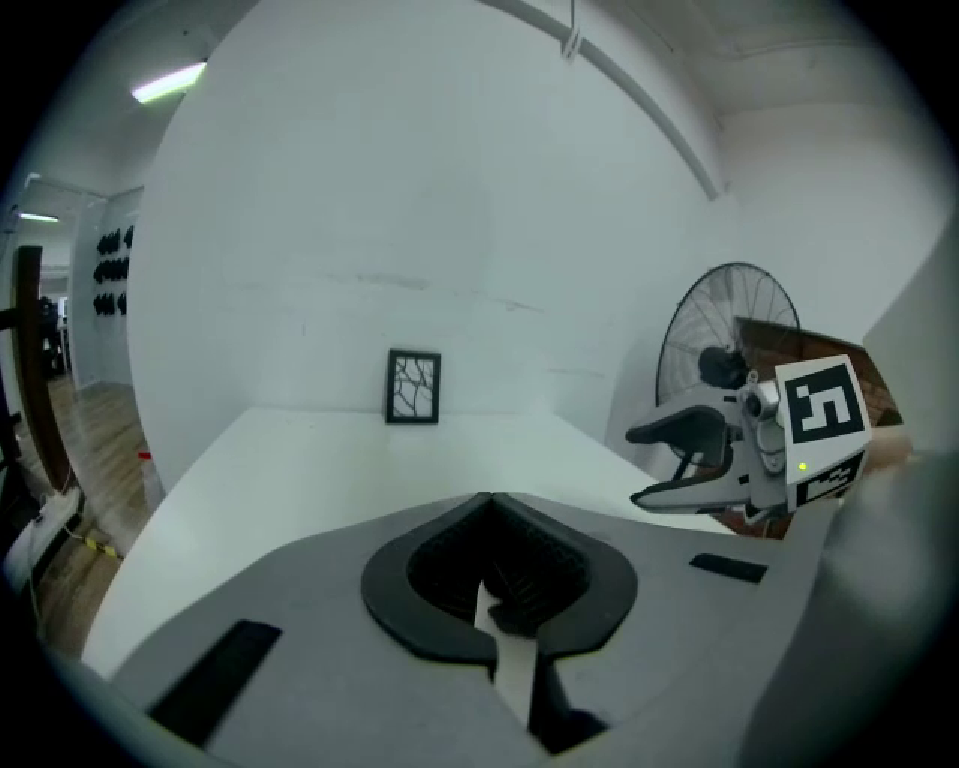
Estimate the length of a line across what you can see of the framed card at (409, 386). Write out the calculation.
Physical span ≈ 11.1 cm
Edge pixels: (387, 386), (439, 386)
Span in the image = 439 - 387 = 52 px
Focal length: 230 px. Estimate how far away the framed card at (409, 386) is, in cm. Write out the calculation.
Depth = focal length · physical span / span in the image = 230 · 11.1 / 52 = 49.1 cm
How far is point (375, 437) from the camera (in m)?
0.386
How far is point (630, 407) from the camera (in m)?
0.869
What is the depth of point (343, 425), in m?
0.396
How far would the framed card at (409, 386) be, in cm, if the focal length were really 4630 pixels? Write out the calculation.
Depth = focal length · physical span / span in the image = 4630 · 11.1 / 52 = 988.3 cm
